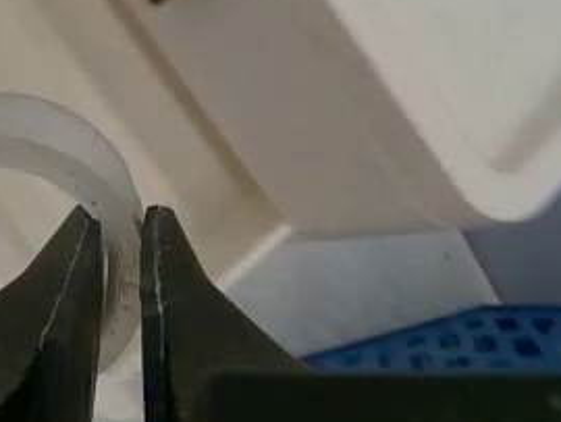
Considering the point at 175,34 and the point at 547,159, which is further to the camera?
the point at 175,34

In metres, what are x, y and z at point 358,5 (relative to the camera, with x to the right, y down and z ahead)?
(0.024, -0.064, 0.252)

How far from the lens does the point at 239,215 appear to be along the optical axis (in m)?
0.383

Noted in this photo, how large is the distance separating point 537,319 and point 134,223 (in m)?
0.418

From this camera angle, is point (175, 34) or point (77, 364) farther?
point (175, 34)

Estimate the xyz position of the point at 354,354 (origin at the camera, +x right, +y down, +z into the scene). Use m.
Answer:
(0.044, 0.088, 0.528)

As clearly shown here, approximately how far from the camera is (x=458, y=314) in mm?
571

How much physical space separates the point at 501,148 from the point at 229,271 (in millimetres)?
116

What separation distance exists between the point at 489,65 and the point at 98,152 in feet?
0.613

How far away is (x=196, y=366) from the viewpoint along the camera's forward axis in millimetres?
78

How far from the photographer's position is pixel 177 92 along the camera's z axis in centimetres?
37.7

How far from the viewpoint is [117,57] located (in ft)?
1.233

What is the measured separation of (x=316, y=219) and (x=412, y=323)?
0.276 m

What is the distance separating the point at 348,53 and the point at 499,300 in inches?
17.21

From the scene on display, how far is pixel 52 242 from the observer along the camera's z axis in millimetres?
119

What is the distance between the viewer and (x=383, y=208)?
0.299 m

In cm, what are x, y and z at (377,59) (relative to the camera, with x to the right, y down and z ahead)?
(2.9, -4.7, 25.4)

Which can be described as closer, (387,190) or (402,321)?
(387,190)

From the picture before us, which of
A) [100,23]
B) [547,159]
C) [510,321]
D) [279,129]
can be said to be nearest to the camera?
[547,159]

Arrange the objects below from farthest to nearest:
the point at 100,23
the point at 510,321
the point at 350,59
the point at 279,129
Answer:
the point at 510,321 > the point at 100,23 > the point at 279,129 > the point at 350,59

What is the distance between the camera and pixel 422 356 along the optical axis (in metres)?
0.504

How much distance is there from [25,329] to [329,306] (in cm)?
46.8

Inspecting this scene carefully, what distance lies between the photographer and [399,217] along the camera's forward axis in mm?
296
